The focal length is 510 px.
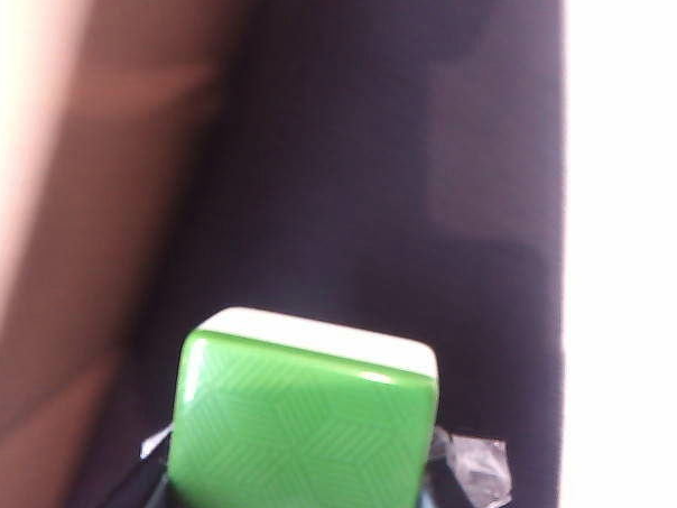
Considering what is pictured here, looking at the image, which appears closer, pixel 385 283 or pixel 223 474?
pixel 223 474

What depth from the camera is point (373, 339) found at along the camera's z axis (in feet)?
0.306

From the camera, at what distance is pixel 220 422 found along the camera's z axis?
0.085 m

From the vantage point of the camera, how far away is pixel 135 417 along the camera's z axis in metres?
0.165

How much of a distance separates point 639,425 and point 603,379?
0.016m

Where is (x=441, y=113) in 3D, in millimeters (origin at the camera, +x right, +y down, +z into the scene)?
(27, -37, 135)

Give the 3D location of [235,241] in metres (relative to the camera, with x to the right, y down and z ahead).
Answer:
(-0.030, -0.004, 0.151)

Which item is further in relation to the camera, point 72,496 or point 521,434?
point 72,496

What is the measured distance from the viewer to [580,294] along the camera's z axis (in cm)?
13.6

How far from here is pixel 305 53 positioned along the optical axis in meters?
0.139

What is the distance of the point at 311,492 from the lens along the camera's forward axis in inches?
3.30

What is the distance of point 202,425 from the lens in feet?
0.279

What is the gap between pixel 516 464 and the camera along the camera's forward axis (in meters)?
0.145

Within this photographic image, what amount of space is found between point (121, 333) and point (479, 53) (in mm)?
128

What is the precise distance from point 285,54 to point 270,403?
0.097 meters

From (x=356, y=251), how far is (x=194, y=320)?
5.5 cm

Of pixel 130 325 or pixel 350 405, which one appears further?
pixel 130 325

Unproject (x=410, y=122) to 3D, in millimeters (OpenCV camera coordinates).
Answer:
(19, -35, 137)

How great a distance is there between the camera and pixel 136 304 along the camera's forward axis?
0.153 meters

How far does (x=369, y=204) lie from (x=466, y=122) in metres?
0.034

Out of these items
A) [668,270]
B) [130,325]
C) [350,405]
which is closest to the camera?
[350,405]

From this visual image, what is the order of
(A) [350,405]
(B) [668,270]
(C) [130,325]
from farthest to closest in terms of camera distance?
(C) [130,325] → (B) [668,270] → (A) [350,405]

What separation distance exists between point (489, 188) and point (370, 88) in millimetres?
42
